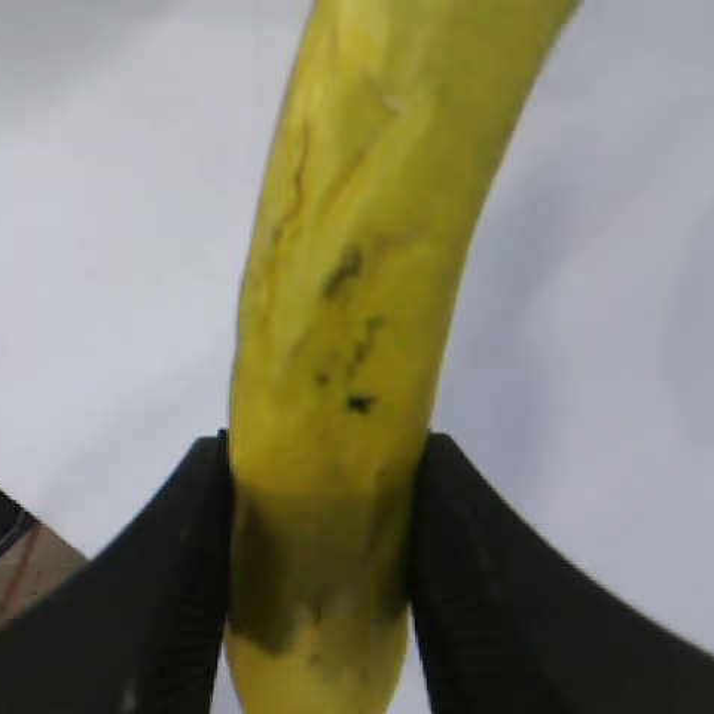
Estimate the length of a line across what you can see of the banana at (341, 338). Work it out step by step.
Actual size ≈ 2.8 cm
Edges: (239, 312), (440, 364)
Apparent size = √((440 − 239)² + (364 − 312)²) = 208 px
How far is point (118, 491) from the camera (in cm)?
31.9
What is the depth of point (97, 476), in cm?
31.6
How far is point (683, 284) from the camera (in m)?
0.35
